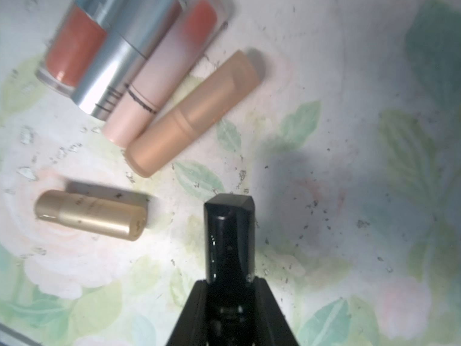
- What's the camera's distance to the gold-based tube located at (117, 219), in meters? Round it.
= 0.12
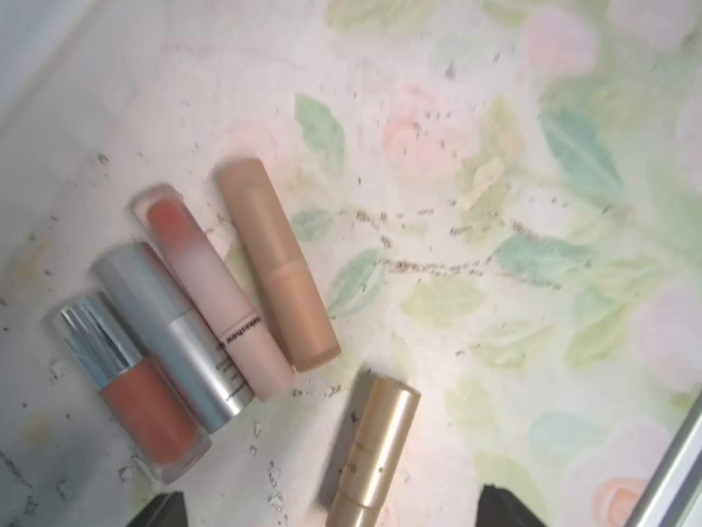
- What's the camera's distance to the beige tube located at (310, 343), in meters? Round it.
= 0.15
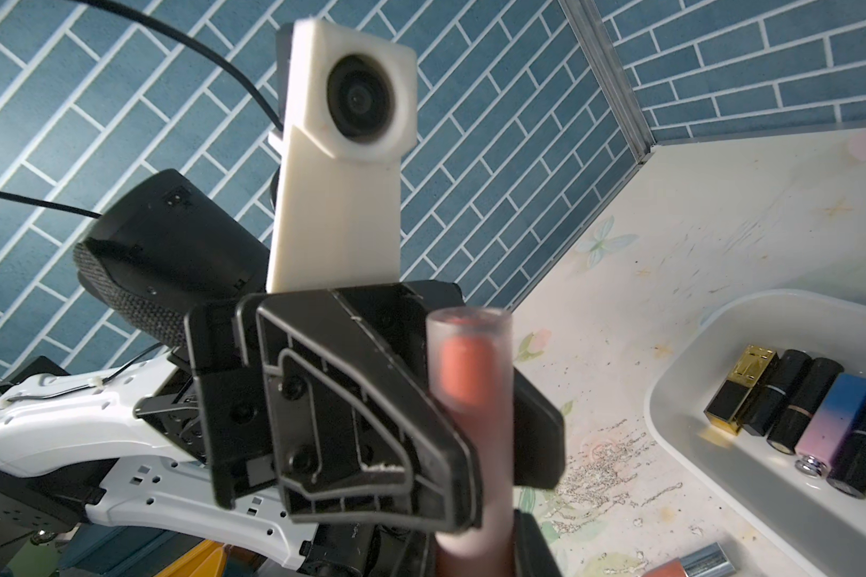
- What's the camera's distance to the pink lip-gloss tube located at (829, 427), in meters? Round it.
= 0.27
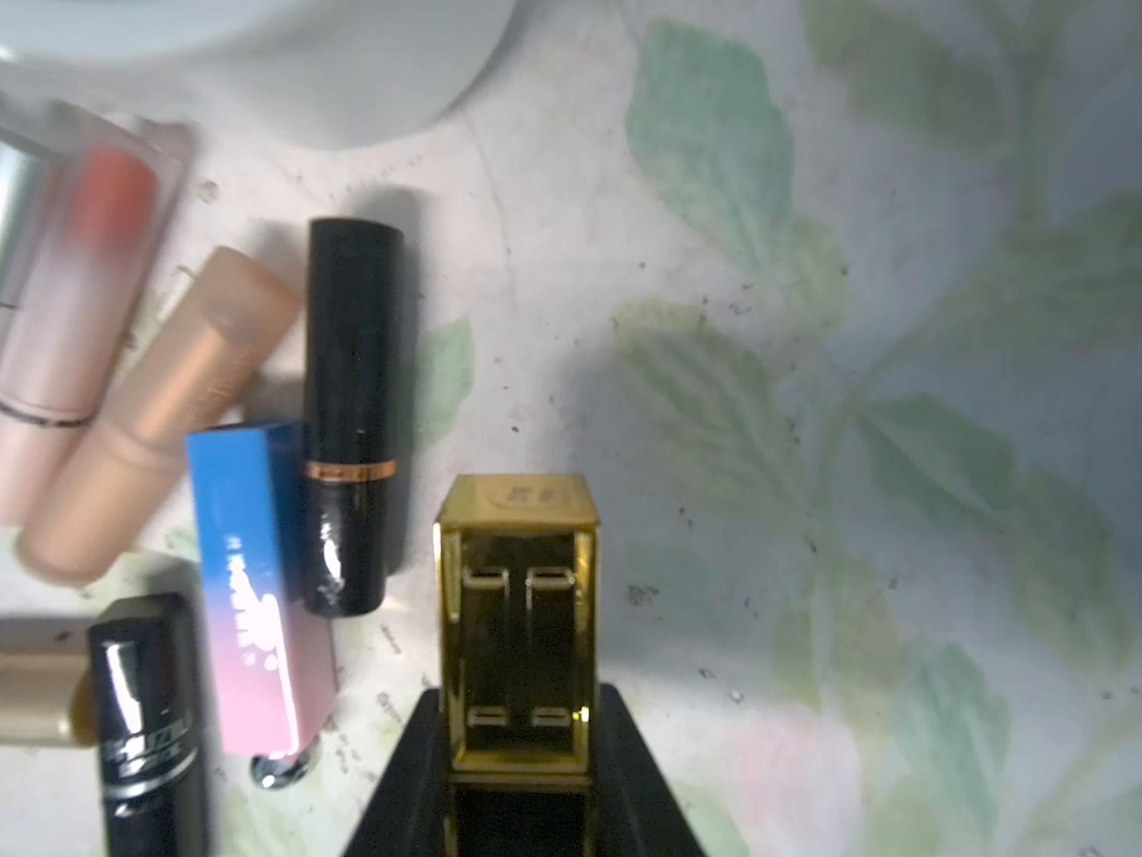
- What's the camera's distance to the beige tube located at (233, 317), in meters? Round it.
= 0.12
